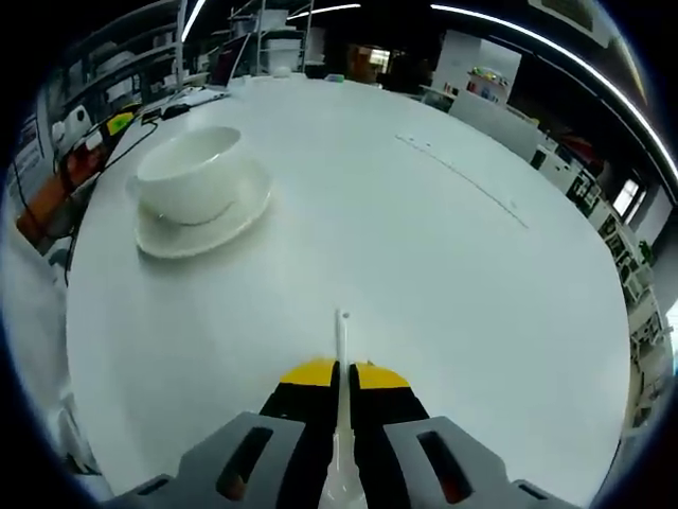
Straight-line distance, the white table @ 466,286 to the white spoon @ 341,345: 12.0 centimeters.
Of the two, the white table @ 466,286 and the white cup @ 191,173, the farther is the white table.
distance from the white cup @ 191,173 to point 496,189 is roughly 43.2 centimeters
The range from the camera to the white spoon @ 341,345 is 13.2 centimeters.
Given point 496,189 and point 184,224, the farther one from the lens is point 496,189.
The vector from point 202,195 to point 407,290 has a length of 16.5 centimeters.
